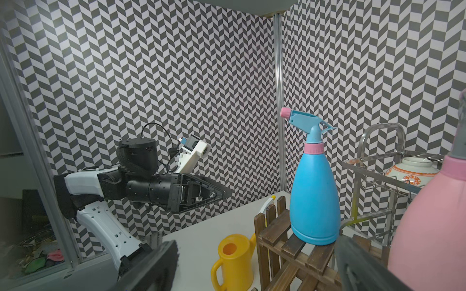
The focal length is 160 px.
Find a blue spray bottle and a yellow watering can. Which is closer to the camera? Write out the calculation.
Blue spray bottle: pixel (314, 202), depth ≈ 24.0 cm
Yellow watering can: pixel (237, 247), depth ≈ 46.8 cm
Compare the depths: 24.0 < 46.8
Closer to the camera: blue spray bottle
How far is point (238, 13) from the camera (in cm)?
77.4
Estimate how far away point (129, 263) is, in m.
0.43
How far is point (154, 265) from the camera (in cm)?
7.2
